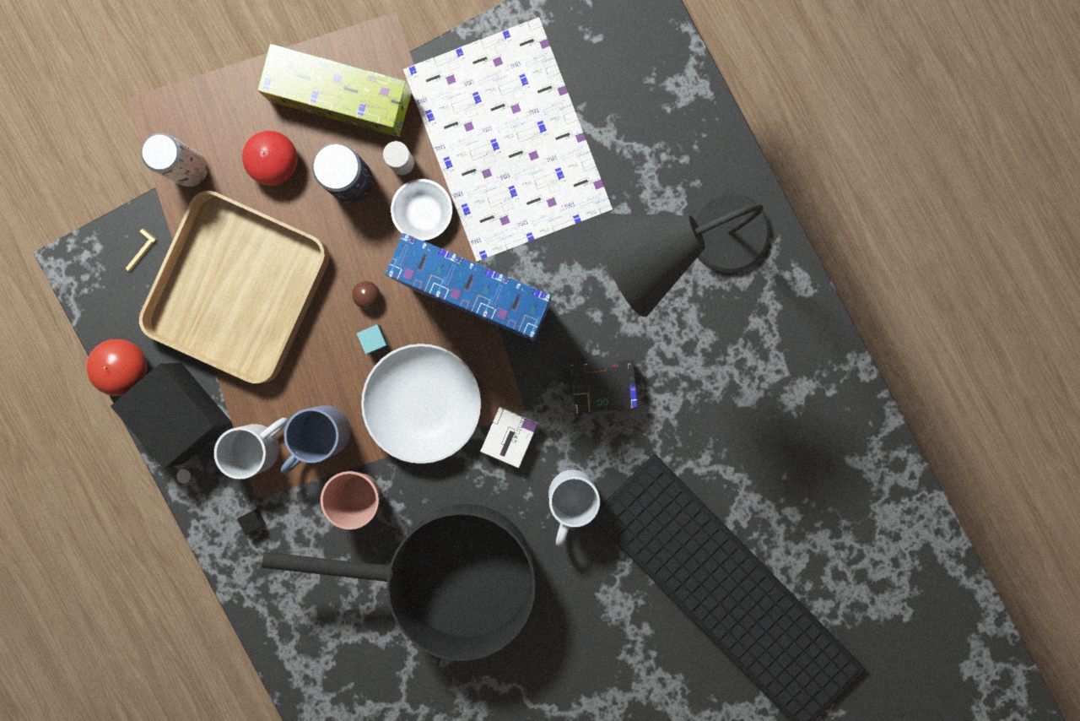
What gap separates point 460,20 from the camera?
2298 millimetres

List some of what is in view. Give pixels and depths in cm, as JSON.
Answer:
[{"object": "hex key", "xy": [143, 249], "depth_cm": 165.1}, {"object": "bowl", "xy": [421, 209], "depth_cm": 165.4}]

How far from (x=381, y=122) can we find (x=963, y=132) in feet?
4.23

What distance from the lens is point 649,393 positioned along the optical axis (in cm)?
165.8

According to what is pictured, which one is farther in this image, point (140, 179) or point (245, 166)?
point (140, 179)

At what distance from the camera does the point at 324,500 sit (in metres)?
1.57

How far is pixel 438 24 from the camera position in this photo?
2.30 metres

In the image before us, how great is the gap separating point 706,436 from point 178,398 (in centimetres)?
74.2

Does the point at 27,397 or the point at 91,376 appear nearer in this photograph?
the point at 91,376

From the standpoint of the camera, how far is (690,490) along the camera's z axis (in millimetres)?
1646

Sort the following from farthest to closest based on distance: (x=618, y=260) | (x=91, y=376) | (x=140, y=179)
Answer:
(x=140, y=179) > (x=91, y=376) > (x=618, y=260)

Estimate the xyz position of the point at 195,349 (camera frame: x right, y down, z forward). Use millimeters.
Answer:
(-497, -15, 1655)

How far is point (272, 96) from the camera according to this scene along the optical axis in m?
1.61

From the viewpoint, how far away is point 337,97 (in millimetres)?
1588

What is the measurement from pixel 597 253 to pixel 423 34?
872 mm

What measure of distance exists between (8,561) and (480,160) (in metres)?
1.36

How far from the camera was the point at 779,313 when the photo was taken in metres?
1.66

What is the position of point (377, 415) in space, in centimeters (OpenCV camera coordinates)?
(-23.2, 7.9, 163.9)
